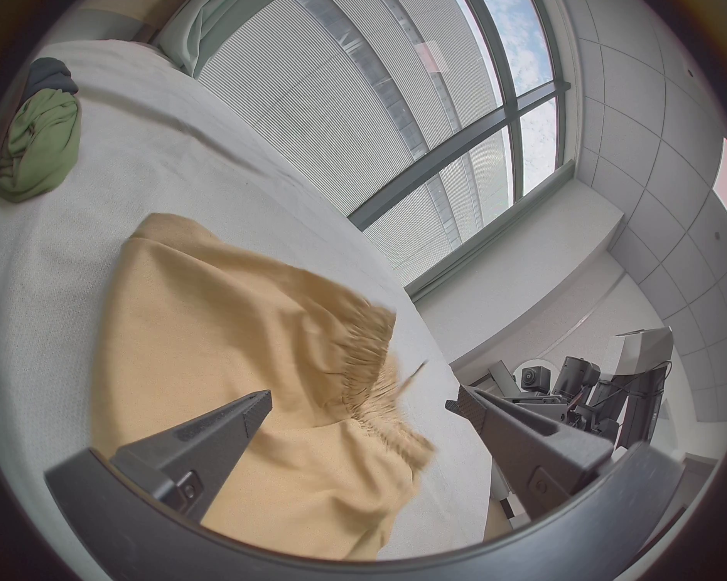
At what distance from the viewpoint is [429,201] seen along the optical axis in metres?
1.449

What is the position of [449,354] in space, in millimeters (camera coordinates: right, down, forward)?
(832, 615, 1780)

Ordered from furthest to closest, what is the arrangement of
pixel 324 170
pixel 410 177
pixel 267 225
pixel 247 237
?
1. pixel 410 177
2. pixel 324 170
3. pixel 267 225
4. pixel 247 237

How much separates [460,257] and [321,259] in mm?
1803

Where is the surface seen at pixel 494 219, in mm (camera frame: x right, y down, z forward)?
(1426, -782, 1875)

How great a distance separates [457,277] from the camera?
6.394ft

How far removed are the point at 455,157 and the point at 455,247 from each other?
0.985 meters

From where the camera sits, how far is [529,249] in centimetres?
163.1

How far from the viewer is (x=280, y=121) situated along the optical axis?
0.761 meters

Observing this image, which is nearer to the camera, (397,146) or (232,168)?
(232,168)

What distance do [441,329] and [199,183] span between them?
2.035 m

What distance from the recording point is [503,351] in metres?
2.049

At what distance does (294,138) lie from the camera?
33.76 inches

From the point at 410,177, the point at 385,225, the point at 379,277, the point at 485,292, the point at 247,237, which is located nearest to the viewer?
the point at 247,237

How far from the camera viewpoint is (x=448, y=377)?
73.9cm

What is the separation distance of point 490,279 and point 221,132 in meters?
2.164

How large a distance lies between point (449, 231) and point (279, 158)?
5.215 feet

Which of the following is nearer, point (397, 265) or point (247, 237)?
point (247, 237)

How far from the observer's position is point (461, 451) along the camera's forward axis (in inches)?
14.08

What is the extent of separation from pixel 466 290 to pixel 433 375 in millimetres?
1567

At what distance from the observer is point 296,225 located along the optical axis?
397mm

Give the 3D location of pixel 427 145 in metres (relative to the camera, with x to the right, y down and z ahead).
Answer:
(0.446, -1.013, 1.172)

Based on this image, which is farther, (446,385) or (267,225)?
(446,385)
